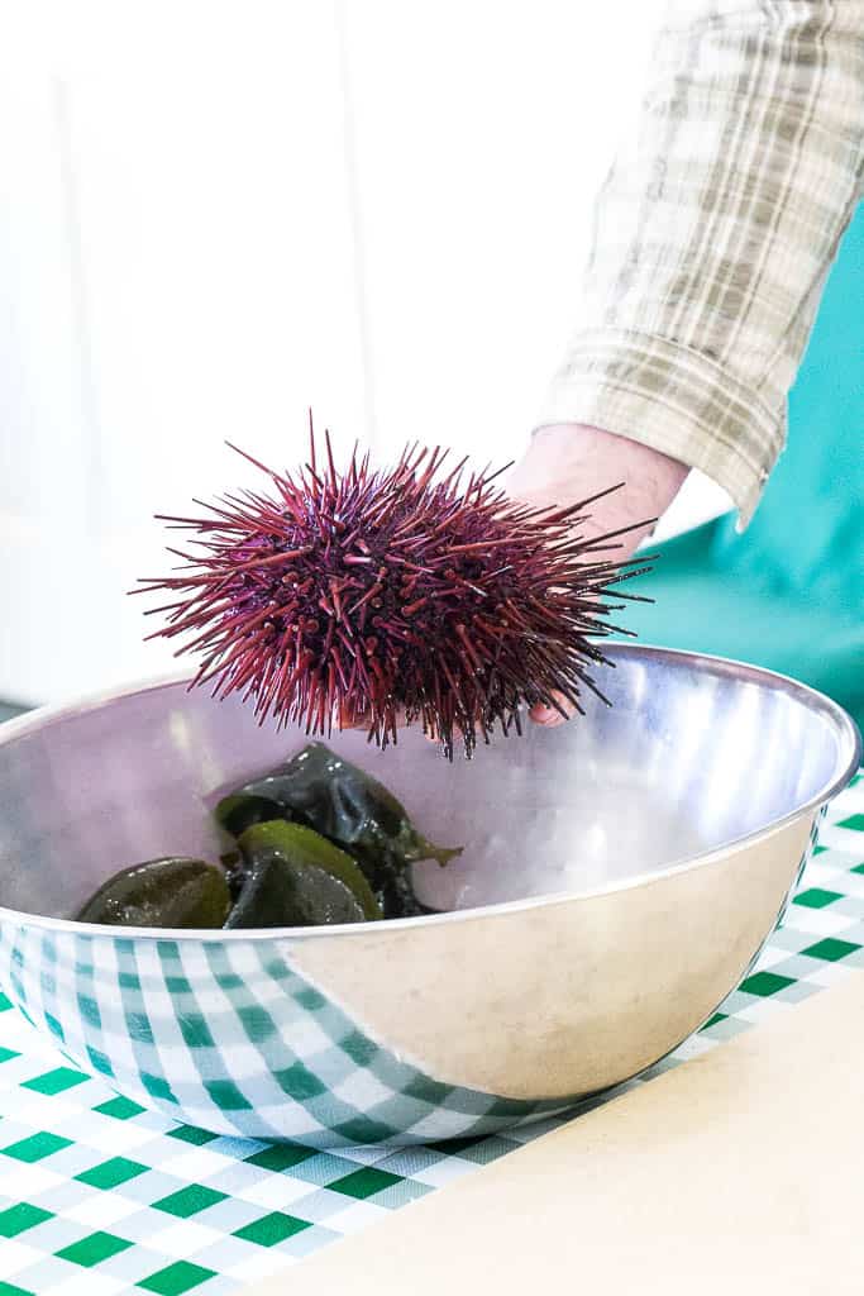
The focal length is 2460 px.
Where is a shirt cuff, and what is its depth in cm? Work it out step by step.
Position in the image: (669, 408)
Endpoints: (566, 361), (776, 460)
Size in the image = √((776 − 566)² + (460 − 361)²) = 232 px
Physical size ≈ 10.5 cm
Depth = focal length × physical size / size in the image = 2460 × 10.5 / 232 = 111.3 cm
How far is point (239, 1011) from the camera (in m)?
0.78
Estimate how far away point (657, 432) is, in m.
1.10
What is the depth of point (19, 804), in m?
0.91
